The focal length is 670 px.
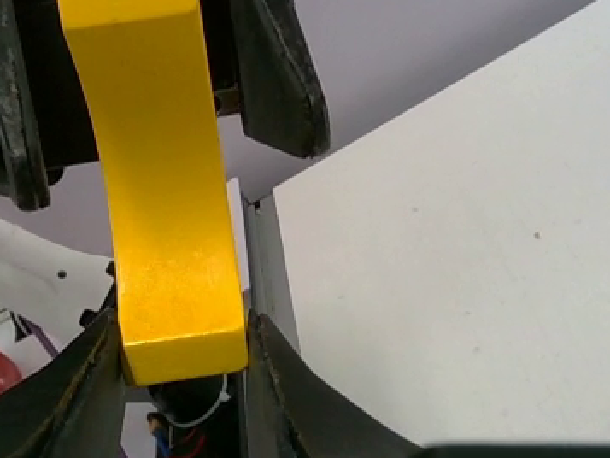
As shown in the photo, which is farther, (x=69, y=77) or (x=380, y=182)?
(x=380, y=182)

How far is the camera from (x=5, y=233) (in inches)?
18.66

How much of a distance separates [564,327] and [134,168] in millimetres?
393

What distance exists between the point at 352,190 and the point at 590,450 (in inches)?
25.96

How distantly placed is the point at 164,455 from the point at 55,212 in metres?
0.376

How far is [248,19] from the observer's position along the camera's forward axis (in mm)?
172

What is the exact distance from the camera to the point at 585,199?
531 millimetres

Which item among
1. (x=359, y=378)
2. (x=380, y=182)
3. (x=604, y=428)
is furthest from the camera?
(x=380, y=182)

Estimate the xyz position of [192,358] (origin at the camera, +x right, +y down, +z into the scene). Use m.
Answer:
(-0.022, 0.025, 0.128)

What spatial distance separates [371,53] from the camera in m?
0.739

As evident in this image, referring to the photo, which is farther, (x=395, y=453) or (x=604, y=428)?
(x=604, y=428)

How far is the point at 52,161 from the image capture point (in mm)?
205

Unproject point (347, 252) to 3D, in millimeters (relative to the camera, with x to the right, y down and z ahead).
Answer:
(38, 22, 631)

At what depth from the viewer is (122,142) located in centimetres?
13.5

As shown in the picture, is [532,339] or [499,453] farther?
[532,339]

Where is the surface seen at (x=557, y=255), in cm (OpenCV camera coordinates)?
(18.0, 2.0, 50.7)

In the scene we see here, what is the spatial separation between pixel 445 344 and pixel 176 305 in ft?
1.313

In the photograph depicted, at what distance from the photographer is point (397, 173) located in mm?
673

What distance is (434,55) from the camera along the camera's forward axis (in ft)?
2.462

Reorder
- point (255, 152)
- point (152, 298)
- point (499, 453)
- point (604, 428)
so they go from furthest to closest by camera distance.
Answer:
point (255, 152) → point (604, 428) → point (152, 298) → point (499, 453)

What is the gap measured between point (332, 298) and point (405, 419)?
0.151 m

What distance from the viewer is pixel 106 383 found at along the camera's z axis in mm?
97

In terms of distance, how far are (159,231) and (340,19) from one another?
618 mm
